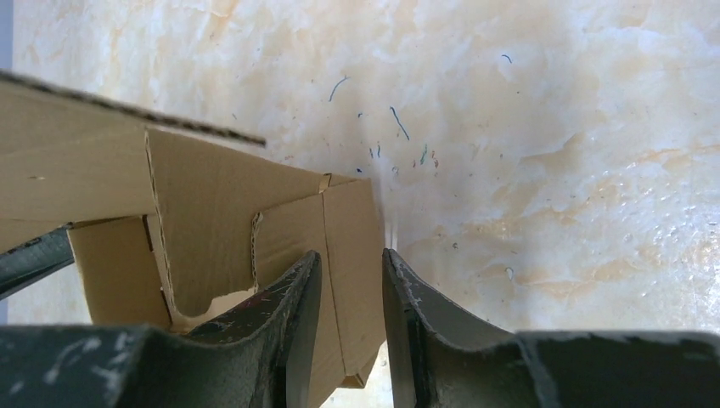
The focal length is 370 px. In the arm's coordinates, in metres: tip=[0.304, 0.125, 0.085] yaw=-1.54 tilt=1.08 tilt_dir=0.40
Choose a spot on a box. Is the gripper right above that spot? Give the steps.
Box: at (196, 217)
Spot straight below the gripper: (422, 253)
Offset right in the picture: about -0.020 m
Offset up in the picture: about 0.014 m
Picture right, in the arm's axes = (cos(yaw), sin(yaw)) = (cos(-1.54), sin(-1.54)) = (0.031, -1.000)
Picture up, in the arm's axes = (-sin(yaw), cos(yaw)) = (1.000, 0.031)
Move = offset right * picture right + offset up * picture up = -0.020 * (0.031, -1.000) + 0.014 * (1.000, 0.031) = (0.013, 0.020) m
Goal = tip + move = (0.304, 0.125) + (0.013, 0.020) = (0.317, 0.145) m
Length of the move = sqrt(0.013^2 + 0.020^2) = 0.024 m
Lined up (within 0.02 m)? 0.024 >= 0.02, so no
